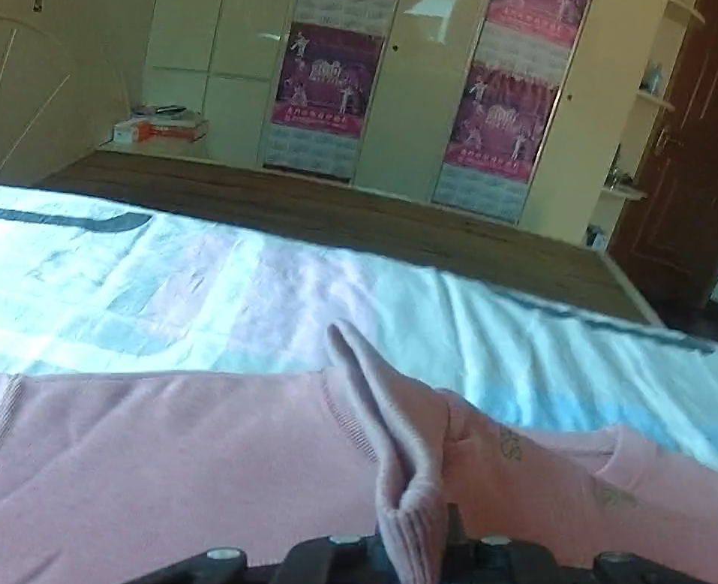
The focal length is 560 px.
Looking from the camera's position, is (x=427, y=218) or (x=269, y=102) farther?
(x=269, y=102)

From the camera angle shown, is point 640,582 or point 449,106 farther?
point 449,106

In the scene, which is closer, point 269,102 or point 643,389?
point 643,389

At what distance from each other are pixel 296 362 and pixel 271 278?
0.110 m

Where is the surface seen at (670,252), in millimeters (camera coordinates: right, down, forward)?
(1854, -296, 3004)

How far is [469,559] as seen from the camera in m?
0.101

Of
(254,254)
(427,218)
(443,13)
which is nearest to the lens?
(254,254)

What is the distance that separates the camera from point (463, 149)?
2.369 metres

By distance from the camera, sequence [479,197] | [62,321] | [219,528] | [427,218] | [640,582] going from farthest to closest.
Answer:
[479,197] → [427,218] → [62,321] → [219,528] → [640,582]

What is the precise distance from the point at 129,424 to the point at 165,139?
2.119 metres

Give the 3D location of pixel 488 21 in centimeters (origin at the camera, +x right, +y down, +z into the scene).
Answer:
(50.5, -116.0, 212.2)

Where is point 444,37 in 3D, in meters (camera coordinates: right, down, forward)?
(0.326, -1.080, 2.166)

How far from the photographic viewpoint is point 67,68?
1546 millimetres

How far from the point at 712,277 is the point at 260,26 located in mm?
2973

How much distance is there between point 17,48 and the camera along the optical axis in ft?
4.033

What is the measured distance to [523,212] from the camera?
247.3cm

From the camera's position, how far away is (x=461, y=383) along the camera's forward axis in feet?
1.140

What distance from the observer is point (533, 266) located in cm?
166.6

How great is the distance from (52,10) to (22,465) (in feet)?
5.425

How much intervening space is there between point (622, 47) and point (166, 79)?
199.1 centimetres

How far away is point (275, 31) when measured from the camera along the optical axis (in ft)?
7.152

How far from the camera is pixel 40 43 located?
52.78 inches

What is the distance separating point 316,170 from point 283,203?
0.753 meters
